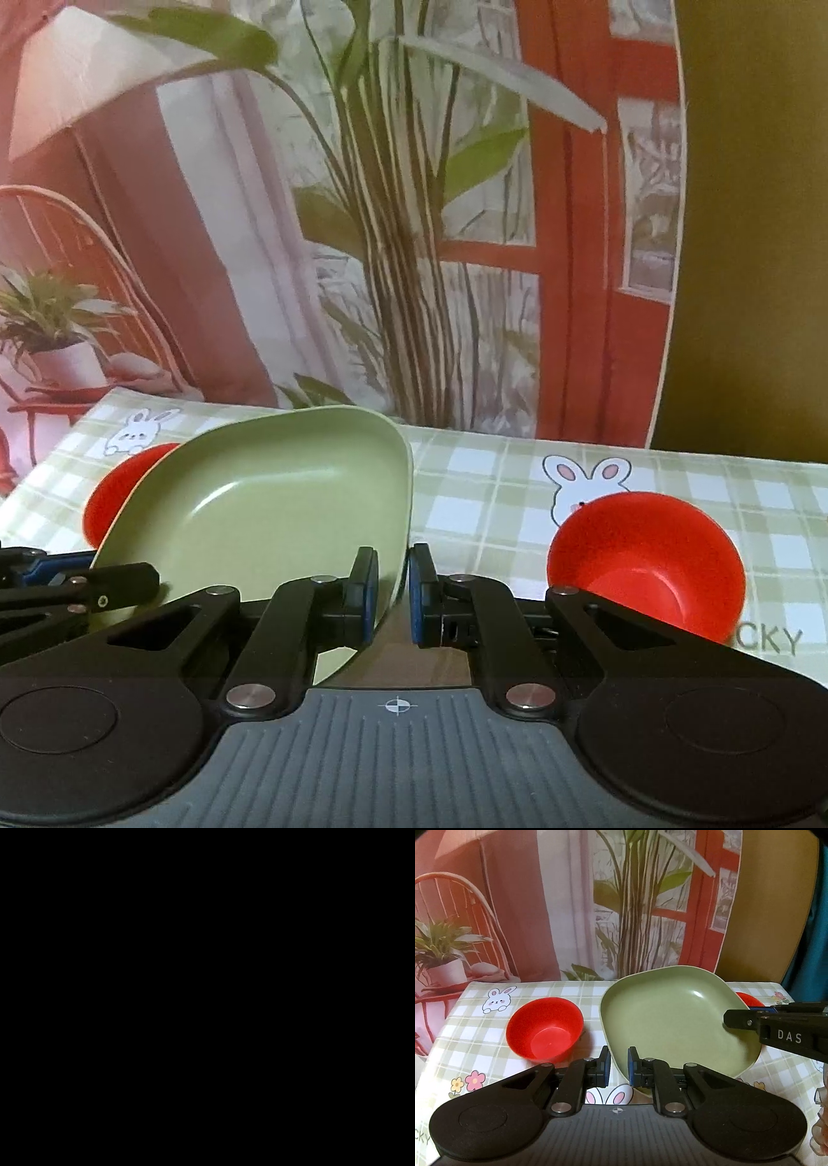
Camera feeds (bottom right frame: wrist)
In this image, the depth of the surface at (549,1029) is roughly 28.8 centimetres.
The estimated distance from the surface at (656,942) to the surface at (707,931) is 11.5 centimetres.
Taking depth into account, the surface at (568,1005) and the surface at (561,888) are 20.4 centimetres apart.
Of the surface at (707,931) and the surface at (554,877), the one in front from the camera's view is the surface at (554,877).
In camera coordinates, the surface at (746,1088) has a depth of 6.1 centimetres.
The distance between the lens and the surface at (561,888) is 28.4 centimetres.
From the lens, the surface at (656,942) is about 38.1 centimetres away.
